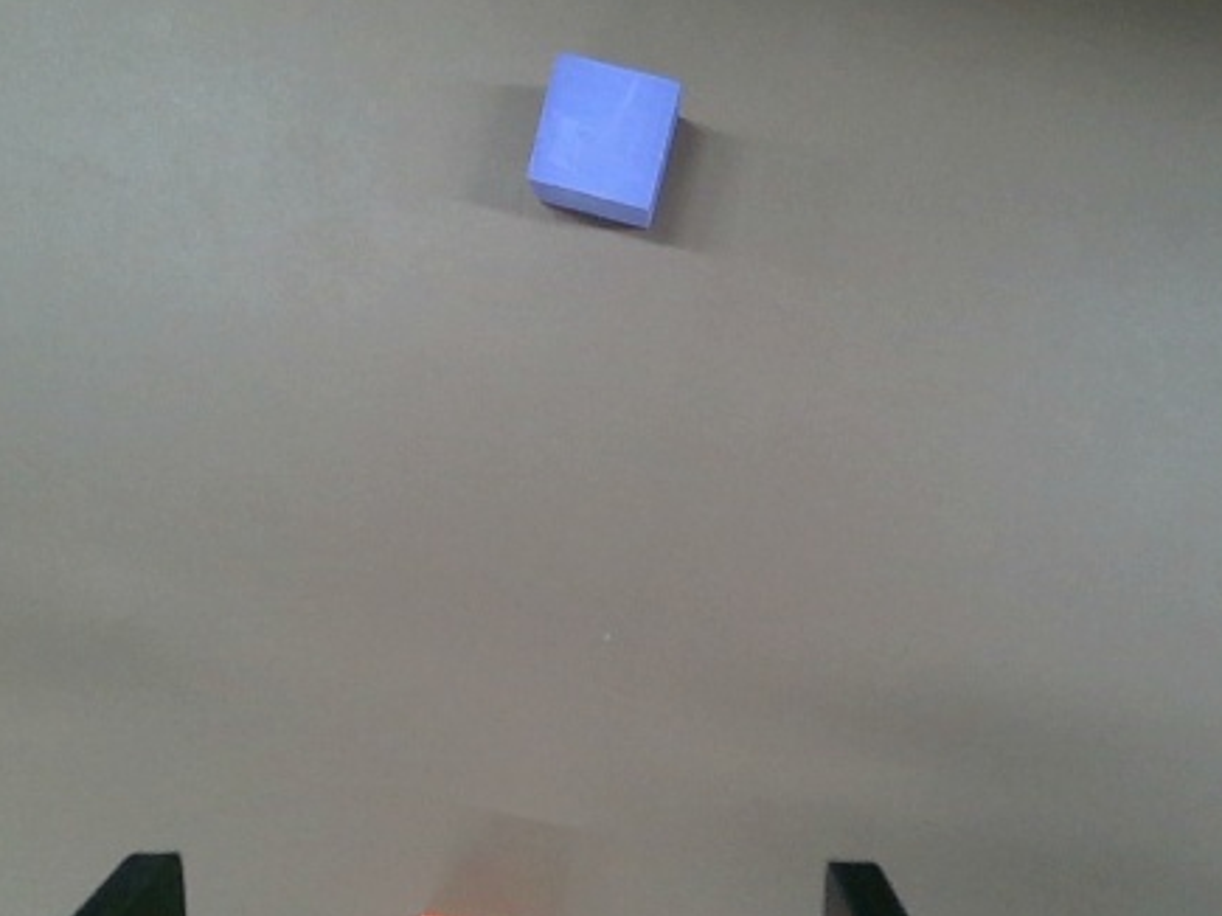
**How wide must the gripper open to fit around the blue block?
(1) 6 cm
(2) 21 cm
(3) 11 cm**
1

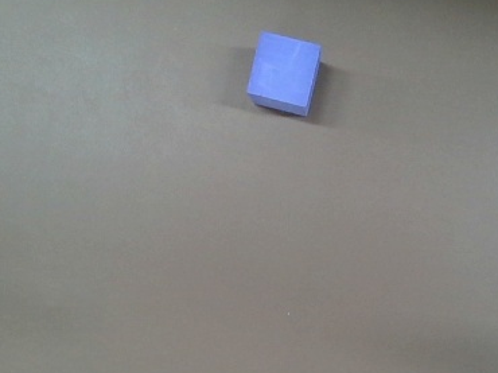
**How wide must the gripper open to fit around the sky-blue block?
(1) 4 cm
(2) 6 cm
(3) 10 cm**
2

